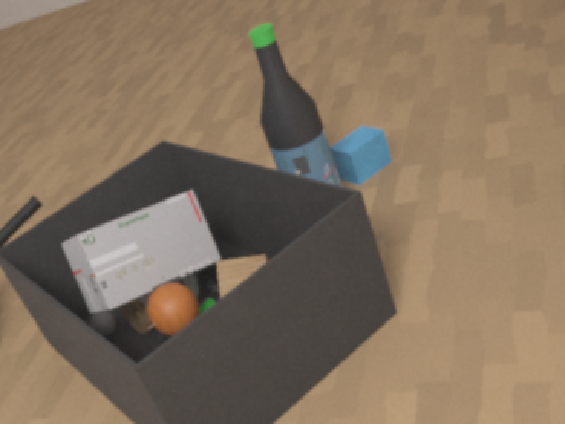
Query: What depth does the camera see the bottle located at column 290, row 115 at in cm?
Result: 92.0 centimeters
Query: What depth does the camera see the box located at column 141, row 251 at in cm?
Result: 82.6 centimeters
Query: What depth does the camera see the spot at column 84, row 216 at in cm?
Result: 99.2 centimeters
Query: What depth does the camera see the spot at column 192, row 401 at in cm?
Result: 67.5 centimeters
